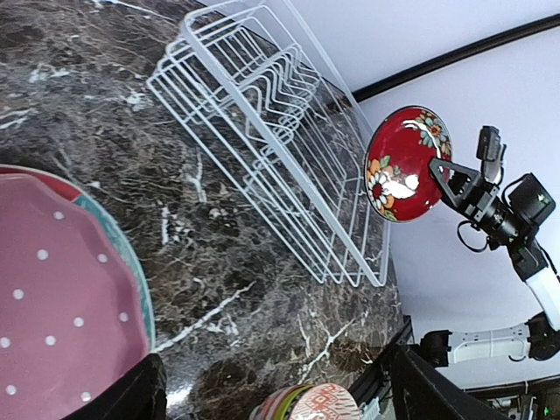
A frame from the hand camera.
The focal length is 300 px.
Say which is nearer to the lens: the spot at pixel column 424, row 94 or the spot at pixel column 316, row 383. the spot at pixel column 316, row 383
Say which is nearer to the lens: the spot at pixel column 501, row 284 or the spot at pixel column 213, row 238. the spot at pixel column 213, row 238
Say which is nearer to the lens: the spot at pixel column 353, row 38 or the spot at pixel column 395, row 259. the spot at pixel column 353, row 38
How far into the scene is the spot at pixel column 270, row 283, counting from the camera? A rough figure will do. about 39 cm
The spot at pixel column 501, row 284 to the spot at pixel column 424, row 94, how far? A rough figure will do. about 61 cm
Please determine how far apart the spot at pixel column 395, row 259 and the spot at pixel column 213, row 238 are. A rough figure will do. about 70 cm
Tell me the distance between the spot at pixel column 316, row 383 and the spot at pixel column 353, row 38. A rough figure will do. about 74 cm
